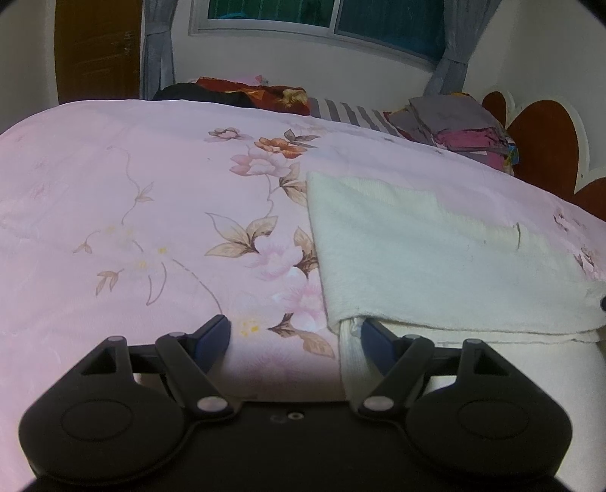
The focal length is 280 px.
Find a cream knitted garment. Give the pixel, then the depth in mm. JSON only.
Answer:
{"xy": [436, 257], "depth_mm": 207}

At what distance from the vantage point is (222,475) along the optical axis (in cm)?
3.9

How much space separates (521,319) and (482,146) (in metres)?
1.33

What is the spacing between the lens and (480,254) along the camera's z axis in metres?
0.22

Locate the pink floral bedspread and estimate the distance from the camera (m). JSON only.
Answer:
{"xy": [133, 212], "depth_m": 0.186}

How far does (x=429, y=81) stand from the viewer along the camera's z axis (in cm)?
147.7

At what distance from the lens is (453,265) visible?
20.5 centimetres

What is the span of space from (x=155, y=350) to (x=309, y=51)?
1869mm

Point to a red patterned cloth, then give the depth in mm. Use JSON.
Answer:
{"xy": [261, 95], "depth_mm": 1104}

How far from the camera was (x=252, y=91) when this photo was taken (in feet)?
3.79

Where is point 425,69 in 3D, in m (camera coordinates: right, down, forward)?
(0.858, -1.262, 1.439)

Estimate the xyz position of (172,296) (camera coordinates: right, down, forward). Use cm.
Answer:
(-7.1, 2.3, 14.6)

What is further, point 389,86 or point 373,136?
point 389,86

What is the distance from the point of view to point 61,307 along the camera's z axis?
0.12 metres

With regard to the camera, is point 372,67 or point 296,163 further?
point 372,67

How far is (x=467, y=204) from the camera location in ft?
0.98

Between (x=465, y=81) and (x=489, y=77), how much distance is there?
23.0 cm

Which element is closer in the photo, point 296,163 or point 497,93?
point 296,163

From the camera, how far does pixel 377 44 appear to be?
1.37 metres

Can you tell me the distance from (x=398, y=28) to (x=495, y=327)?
1.97 metres
